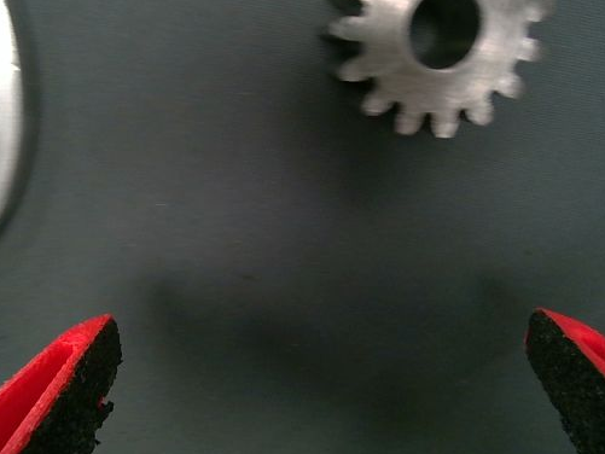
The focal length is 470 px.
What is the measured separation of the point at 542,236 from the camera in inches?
5.41

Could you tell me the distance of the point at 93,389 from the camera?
0.276 ft

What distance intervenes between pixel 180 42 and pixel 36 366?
0.248ft

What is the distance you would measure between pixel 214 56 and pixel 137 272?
62 millimetres

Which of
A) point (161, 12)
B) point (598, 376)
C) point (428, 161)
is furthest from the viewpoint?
point (428, 161)

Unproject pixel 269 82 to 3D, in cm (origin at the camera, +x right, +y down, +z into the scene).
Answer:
(-0.8, -3.5, 11.3)

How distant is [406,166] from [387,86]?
36 millimetres

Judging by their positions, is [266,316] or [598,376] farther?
[266,316]

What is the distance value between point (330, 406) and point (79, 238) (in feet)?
0.306

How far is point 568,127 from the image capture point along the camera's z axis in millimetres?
126

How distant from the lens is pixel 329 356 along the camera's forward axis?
0.476ft

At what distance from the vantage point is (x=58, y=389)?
2.87 inches

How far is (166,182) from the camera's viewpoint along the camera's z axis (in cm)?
12.0

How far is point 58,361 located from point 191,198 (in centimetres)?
5.4

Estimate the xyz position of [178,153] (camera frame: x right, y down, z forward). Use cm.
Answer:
(-3.2, -1.9, 11.7)

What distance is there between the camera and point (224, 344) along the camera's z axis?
0.140 meters

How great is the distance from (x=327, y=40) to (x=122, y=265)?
0.080 metres

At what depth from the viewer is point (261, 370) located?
0.144 meters

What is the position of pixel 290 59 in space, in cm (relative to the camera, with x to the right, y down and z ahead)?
(-0.3, -4.1, 11.2)

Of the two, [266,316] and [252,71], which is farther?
[266,316]

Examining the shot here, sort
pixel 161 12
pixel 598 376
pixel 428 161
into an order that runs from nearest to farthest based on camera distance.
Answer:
pixel 598 376, pixel 161 12, pixel 428 161

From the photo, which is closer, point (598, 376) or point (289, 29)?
point (598, 376)

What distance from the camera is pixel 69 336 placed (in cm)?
8.6
